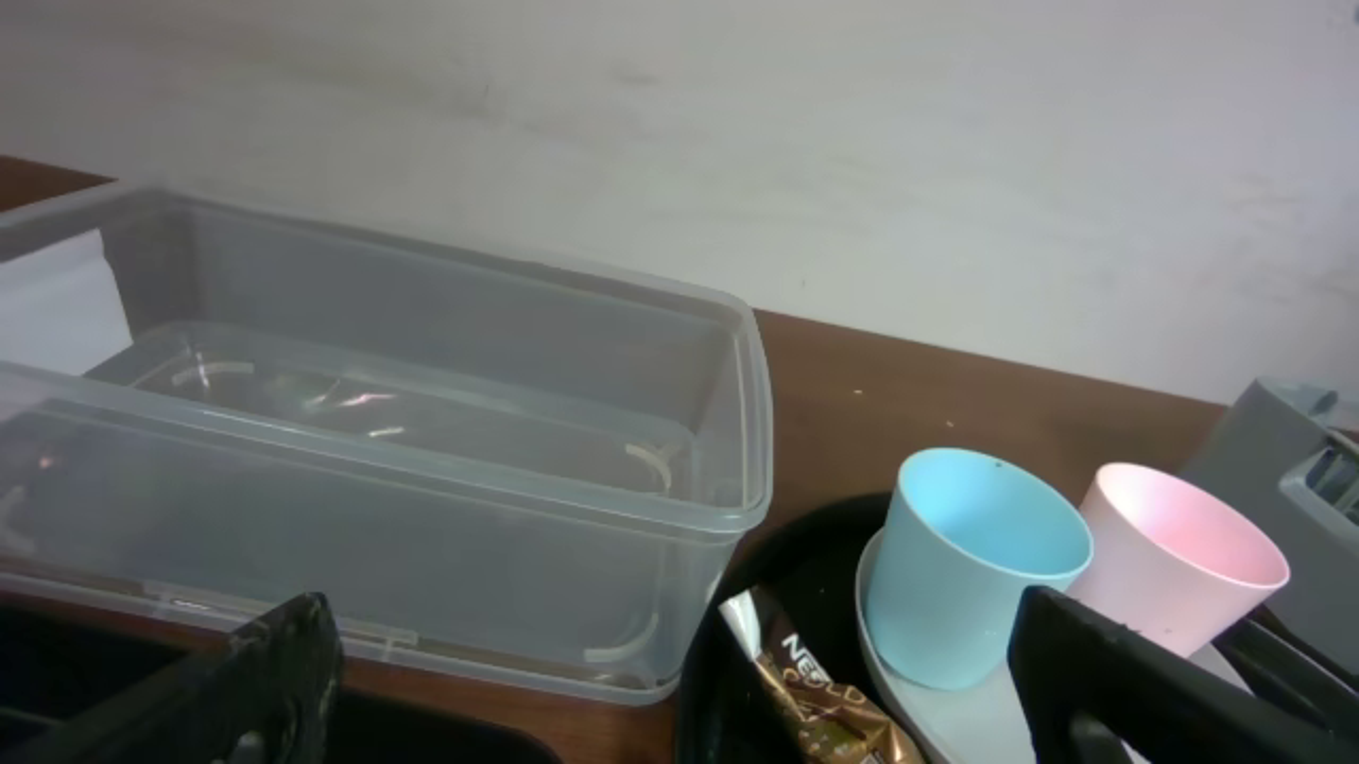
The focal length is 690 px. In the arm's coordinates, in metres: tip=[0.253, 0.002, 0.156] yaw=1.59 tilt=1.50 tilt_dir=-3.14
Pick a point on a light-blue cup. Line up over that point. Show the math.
Light-blue cup: pixel (984, 533)
Going straight down, the gripper lands: below the picture
Gap right in the picture ≈ 0.164 m
Gap up in the picture ≈ 0.170 m
Picture right, in the arm's axes = (cos(yaw), sin(yaw)) = (cos(1.59), sin(1.59)) = (-0.019, 1.000)
Picture up, in the arm's axes = (-sin(yaw), cos(yaw)) = (-1.000, -0.019)
Move = gap right × picture right + gap up × picture up = 0.164 × (-0.019, 1.000) + 0.170 × (-1.000, -0.019) = (-0.173, 0.161) m
New position = tip + move = (0.253, 0.002) + (-0.173, 0.161) = (0.080, 0.163) m
Distance to move = √((-0.173)² + 0.161²) = 0.236 m
Already lined up (within 0.02 m)? 0.236 ≥ 0.02, so no
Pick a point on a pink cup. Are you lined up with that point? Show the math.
Pink cup: pixel (1185, 569)
Going straight down, the gripper lands: below the picture
Gap right in the picture ≈ 0.225 m
Gap up in the picture ≈ 0.134 m
Picture right, in the arm's axes = (cos(yaw), sin(yaw)) = (cos(1.59), sin(1.59)) = (-0.019, 1.000)
Picture up, in the arm's axes = (-sin(yaw), cos(yaw)) = (-1.000, -0.019)
Move = gap right × picture right + gap up × picture up = 0.225 × (-0.019, 1.000) + 0.134 × (-1.000, -0.019) = (-0.138, 0.222) m
New position = tip + move = (0.253, 0.002) + (-0.138, 0.222) = (0.115, 0.224) m
Distance to move = √((-0.138)² + 0.222²) = 0.261 m
Lined up (within 0.02 m)? 0.261 ≥ 0.02, so no
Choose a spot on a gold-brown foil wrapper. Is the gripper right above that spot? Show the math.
Gold-brown foil wrapper: pixel (841, 728)
Going straight down, the gripper lands: below the picture
Gap right in the picture ≈ 0.093 m
Gap up in the picture ≈ 0.088 m
Picture right, in the arm's axes = (cos(yaw), sin(yaw)) = (cos(1.59), sin(1.59)) = (-0.019, 1.000)
Picture up, in the arm's axes = (-sin(yaw), cos(yaw)) = (-1.000, -0.019)
Move = gap right × picture right + gap up × picture up = 0.093 × (-0.019, 1.000) + 0.088 × (-1.000, -0.019) = (-0.090, 0.091) m
New position = tip + move = (0.253, 0.002) + (-0.090, 0.091) = (0.163, 0.093) m
Distance to move = √((-0.090)² + 0.091²) = 0.128 m
Lined up (within 0.02 m)? 0.128 ≥ 0.02, so no
